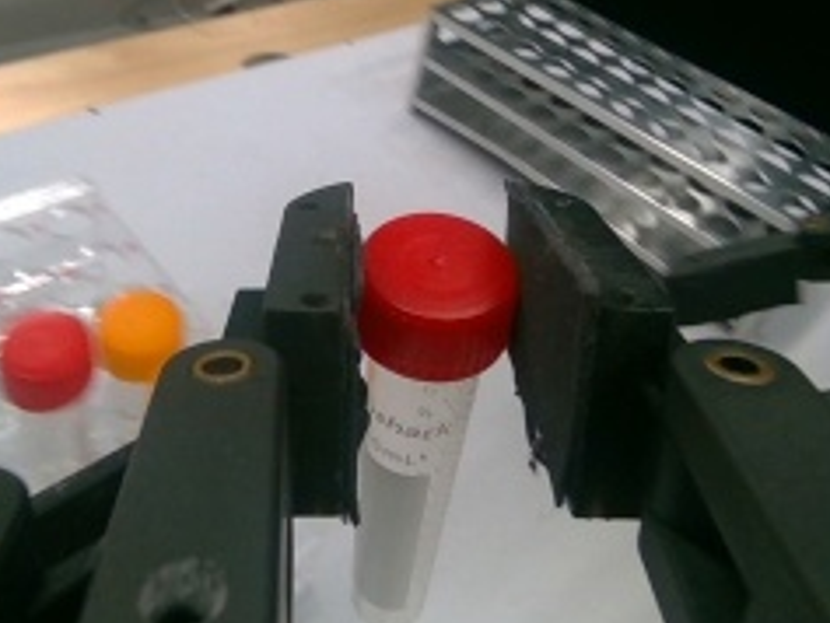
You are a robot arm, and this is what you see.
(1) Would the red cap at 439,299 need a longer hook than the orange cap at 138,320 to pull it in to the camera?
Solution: No.
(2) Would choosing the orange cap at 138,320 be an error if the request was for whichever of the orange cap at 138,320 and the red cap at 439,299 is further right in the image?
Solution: Yes.
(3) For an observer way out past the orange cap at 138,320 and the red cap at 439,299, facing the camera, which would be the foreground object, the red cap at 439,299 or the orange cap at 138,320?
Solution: The orange cap.
